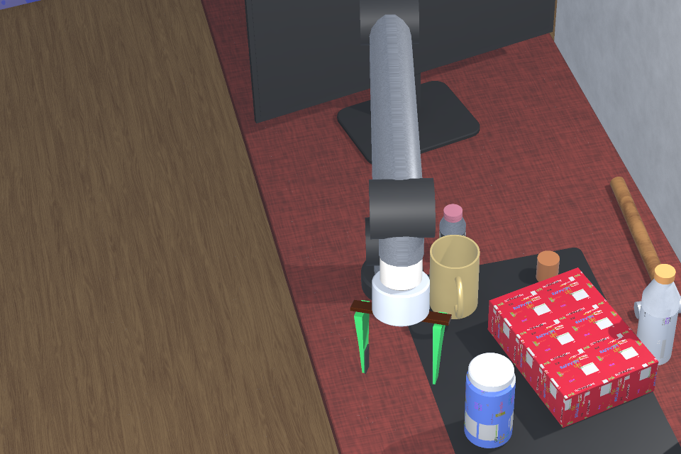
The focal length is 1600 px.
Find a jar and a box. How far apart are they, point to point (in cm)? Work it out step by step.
Jar: pixel (489, 400), depth ≈ 224.3 cm
Box: pixel (572, 347), depth ≈ 237.3 cm
Offset in the image plane ≈ 14.9 cm
Depth offset = 237.3 - 224.3 = 13.0 cm
Total distance = √(offset in the image plane² + depth offset²) = √(14.9² + 13.0²) = 19.8 cm
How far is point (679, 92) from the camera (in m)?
3.10
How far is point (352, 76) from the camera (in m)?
2.74
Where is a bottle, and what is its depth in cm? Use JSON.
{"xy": [660, 313], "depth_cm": 235.5}
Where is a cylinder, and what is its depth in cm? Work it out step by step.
Pixel: (547, 265)
Edge pixels: (547, 278), (549, 250)
Apparent size = √((549 - 547)² + (278 - 250)²) = 28 px
True size ≈ 4.4 cm
Distance from the camera = focal length · true size / apparent size = 1600 · 4.4 / 28 = 251.4 cm
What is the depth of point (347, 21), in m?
2.66
